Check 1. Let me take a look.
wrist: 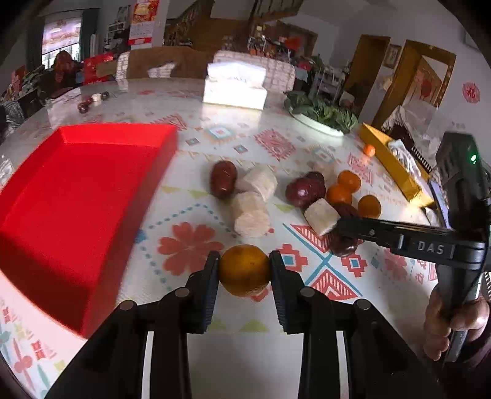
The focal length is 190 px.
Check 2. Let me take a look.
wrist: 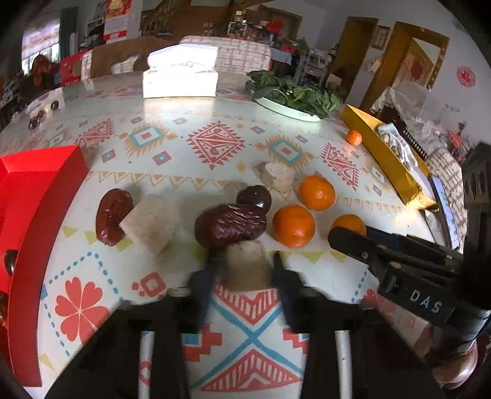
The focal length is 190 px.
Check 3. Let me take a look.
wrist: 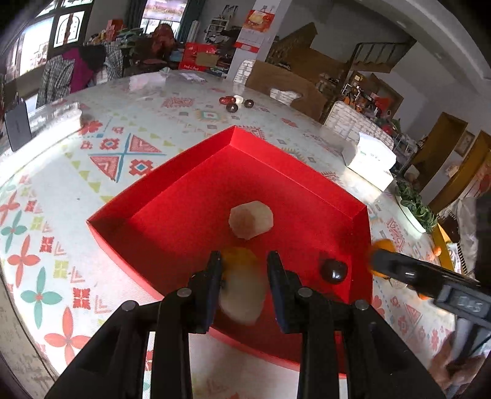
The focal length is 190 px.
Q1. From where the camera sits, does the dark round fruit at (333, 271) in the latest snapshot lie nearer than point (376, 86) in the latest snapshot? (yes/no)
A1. yes

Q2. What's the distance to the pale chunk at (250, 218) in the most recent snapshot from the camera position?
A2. Depth: 16.0 centimeters.

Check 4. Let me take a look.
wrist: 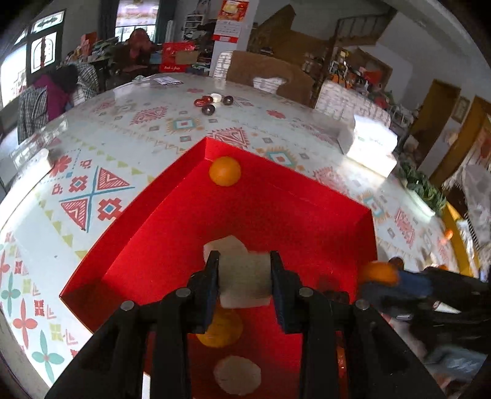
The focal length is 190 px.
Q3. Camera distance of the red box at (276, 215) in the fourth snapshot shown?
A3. The depth is 20.8 centimeters.

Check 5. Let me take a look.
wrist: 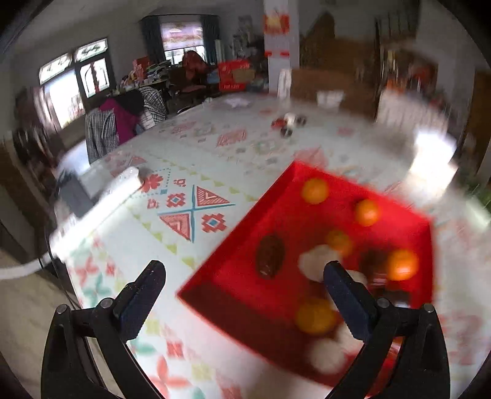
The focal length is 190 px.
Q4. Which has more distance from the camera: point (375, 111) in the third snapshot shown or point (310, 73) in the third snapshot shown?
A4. Point (310, 73) in the third snapshot shown is more distant.

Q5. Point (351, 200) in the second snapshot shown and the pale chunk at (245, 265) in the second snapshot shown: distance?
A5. The distance is about 16.9 centimeters.

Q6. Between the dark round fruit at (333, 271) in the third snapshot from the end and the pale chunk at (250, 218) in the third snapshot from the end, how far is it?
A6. Looks like 9.5 centimeters.

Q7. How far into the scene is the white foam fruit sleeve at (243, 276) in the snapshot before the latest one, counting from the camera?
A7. Around 10.4 centimeters.

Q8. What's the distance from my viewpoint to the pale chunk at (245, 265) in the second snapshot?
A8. I'd say 10.9 centimeters.

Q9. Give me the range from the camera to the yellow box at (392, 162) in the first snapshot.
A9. The camera is 34.6 centimeters from the yellow box at (392, 162) in the first snapshot.

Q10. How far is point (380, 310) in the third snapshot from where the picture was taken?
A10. It's roughly 16.6 centimeters from the lens.

